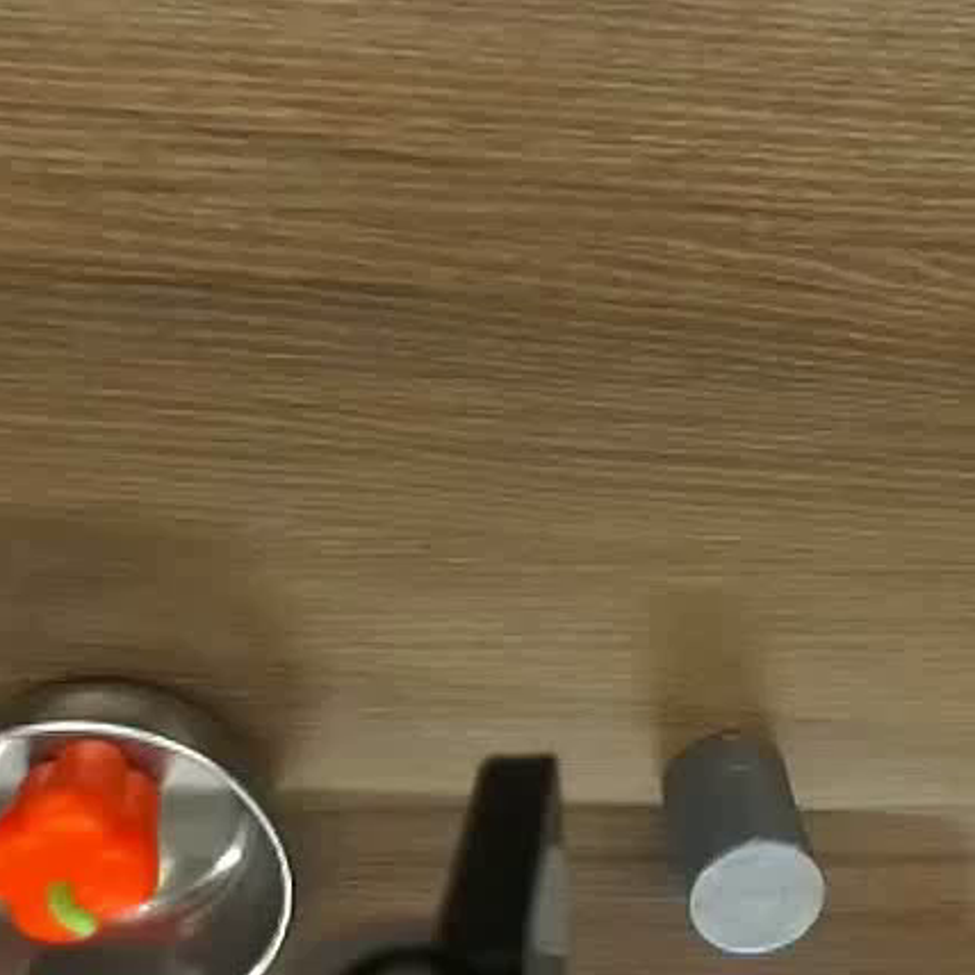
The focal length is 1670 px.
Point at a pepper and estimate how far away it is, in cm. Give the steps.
Location: (69, 844)
Edge pixels: (10, 915), (149, 776)
Size in the image = √((149 - 10)² + (915 - 776)²) = 197 px
Actual size ≈ 5.6 cm
Depth = focal length · actual size / size in the image = 1670 · 5.6 / 197 = 47.5 cm
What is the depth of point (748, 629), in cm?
55.5
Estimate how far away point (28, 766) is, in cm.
52.6
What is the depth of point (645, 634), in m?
0.549
